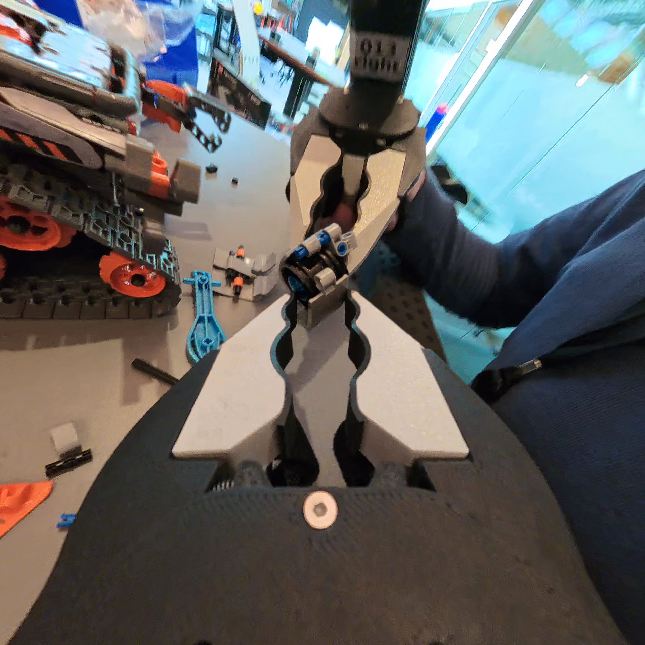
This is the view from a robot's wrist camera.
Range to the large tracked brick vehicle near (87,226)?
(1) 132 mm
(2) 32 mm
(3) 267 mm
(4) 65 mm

1

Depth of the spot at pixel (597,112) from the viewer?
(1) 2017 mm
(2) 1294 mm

1

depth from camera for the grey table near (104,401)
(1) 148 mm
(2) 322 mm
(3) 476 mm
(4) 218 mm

1

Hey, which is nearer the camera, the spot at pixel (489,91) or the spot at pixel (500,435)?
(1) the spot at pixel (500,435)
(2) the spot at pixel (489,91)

1

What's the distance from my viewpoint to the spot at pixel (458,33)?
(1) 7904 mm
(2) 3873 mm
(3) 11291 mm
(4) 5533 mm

2

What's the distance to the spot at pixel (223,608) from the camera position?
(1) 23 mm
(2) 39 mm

2

